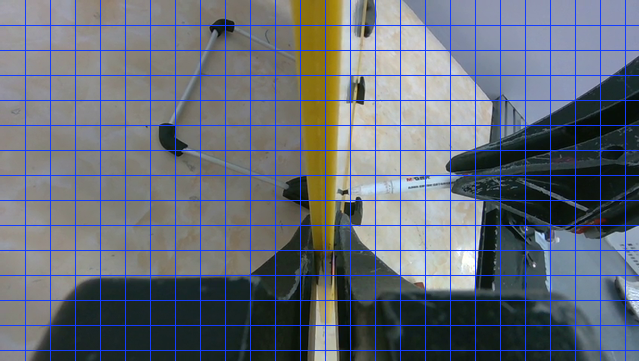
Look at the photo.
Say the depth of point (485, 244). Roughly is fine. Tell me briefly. 436 mm from the camera.
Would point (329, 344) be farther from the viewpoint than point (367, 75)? No
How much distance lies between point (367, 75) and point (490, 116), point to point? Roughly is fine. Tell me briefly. About 355 mm, straight-line.
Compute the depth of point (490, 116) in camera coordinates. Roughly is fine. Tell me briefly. Estimated at 656 mm.
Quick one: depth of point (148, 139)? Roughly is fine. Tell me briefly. Depth: 224 mm.
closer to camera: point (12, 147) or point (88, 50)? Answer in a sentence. Point (12, 147) is nearer.
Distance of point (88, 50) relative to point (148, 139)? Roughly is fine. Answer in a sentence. I'd say 77 mm.
